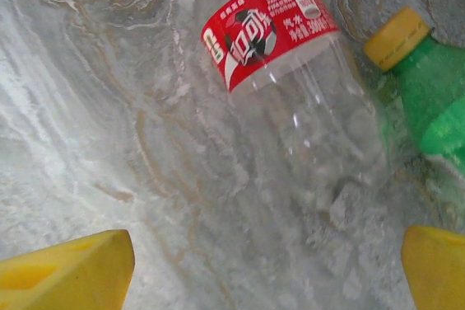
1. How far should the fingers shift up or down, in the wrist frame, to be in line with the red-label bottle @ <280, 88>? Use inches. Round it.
up: 1 inch
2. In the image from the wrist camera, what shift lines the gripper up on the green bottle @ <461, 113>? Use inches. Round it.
right: 3 inches, up: 1 inch
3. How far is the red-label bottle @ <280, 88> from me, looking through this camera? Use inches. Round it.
approx. 5 inches
